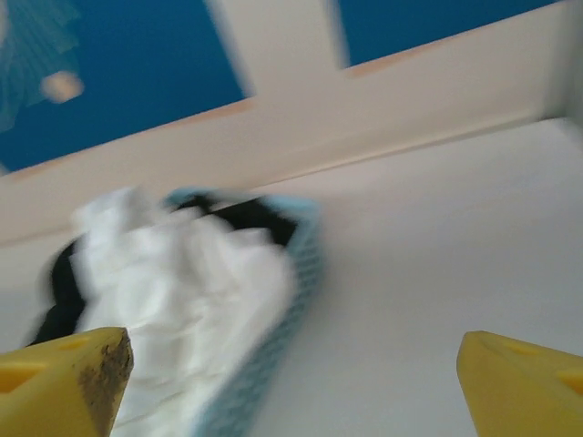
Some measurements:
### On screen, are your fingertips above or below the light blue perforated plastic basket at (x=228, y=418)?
above

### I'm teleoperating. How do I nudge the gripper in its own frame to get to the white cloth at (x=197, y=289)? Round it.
8 centimetres left, 11 centimetres down and 16 centimetres forward

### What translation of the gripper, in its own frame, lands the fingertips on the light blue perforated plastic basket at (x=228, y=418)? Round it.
5 centimetres left, 18 centimetres down and 10 centimetres forward

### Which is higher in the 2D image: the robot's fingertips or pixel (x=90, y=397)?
the robot's fingertips

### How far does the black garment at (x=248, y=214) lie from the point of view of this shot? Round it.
about 37 centimetres

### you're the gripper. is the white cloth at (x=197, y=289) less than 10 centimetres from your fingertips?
no

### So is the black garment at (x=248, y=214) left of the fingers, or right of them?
left

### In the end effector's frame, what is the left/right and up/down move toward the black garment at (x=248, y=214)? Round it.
5 centimetres left and 9 centimetres down

